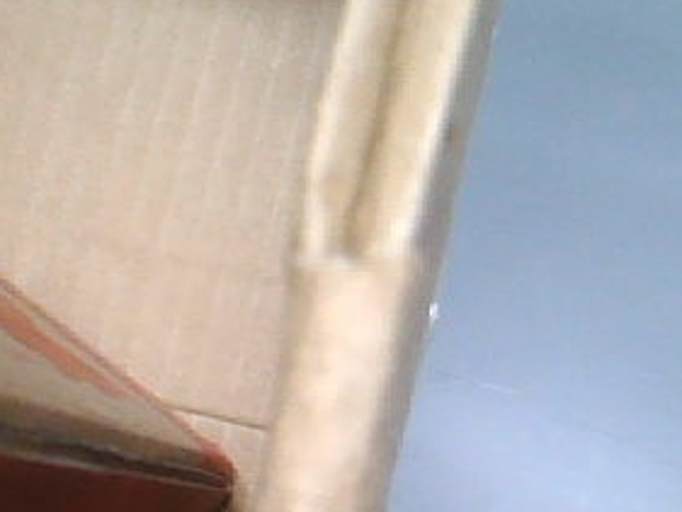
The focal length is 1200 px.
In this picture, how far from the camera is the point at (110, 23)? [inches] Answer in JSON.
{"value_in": 10.8}
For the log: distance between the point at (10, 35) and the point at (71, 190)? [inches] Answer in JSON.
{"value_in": 1.6}
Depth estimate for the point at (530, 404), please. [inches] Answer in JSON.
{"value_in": 43.4}
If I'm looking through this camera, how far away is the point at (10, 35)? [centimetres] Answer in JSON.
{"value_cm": 27.7}
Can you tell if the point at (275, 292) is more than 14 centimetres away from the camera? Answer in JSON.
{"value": true}
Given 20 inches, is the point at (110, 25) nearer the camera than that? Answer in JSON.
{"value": true}
